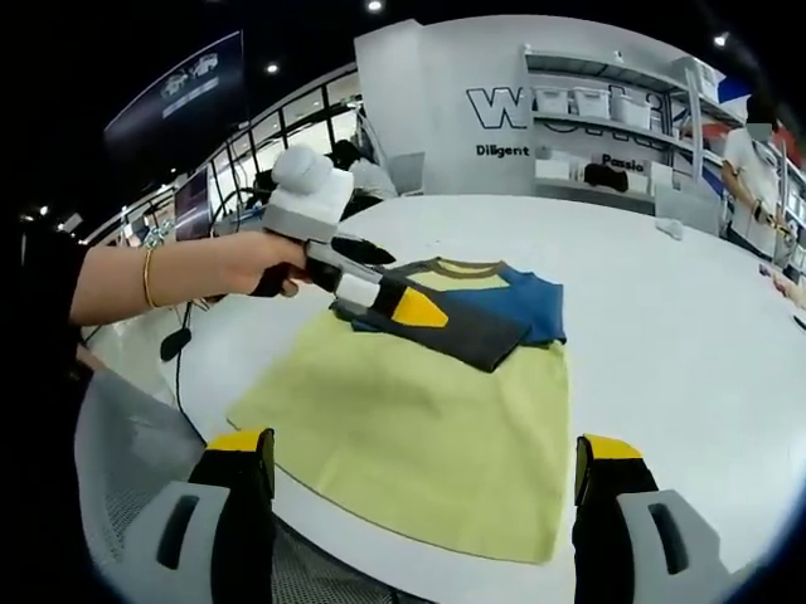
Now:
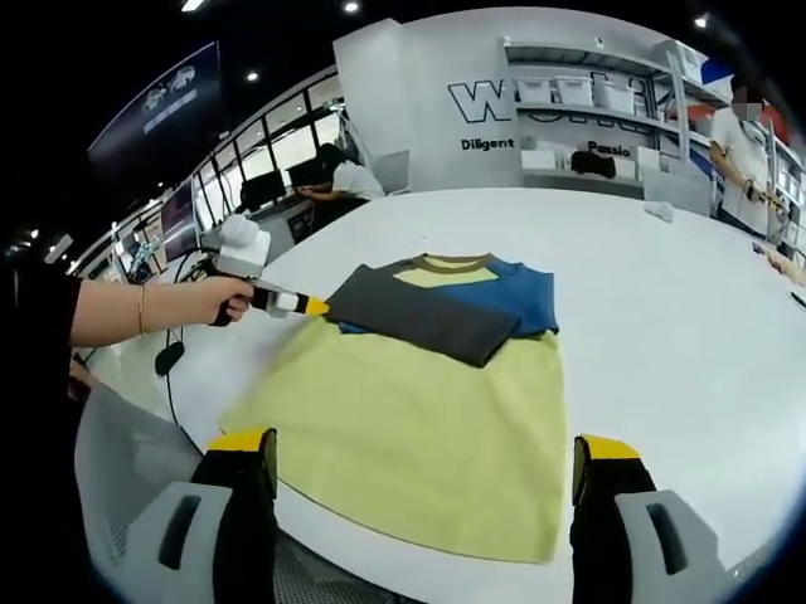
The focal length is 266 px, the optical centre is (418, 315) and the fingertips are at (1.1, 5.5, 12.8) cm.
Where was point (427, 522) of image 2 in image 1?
[431, 520]
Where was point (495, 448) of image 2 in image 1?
[501, 451]
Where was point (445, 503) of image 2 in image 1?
[449, 501]
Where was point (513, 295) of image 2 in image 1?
[523, 303]
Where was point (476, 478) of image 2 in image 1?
[481, 480]
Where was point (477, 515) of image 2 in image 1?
[481, 515]
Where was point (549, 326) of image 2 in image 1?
[557, 336]
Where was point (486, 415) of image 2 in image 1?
[493, 419]
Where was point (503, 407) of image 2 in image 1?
[509, 412]
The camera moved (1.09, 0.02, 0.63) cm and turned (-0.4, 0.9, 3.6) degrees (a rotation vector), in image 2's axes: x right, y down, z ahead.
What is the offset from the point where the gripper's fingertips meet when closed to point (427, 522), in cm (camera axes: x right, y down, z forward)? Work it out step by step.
In image 1: (431, 520)
Lens distortion: too large to triangulate
Estimated depth ≈ 15.2 cm
Right of the camera ≈ 0.7 cm
Down from the camera ≈ 15.3 cm
From the fingertips = (right, down, depth) - fingertips = (0.7, 15.3, 15.2) - (1.1, 5.5, 12.8) = (-0.4, 9.8, 2.4) cm
If I closed now, would that point be between the fingertips? no
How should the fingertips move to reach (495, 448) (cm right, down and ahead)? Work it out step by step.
In image 1: (501, 451)
Lens distortion: too large to triangulate
Estimated depth ≈ 19.3 cm
Right of the camera ≈ 6.4 cm
Down from the camera ≈ 11.0 cm
From the fingertips = (right, down, depth) - fingertips = (6.4, 11.0, 19.3) - (1.1, 5.5, 12.8) = (5.3, 5.5, 6.5) cm
If I closed now, would that point be between the fingertips? no
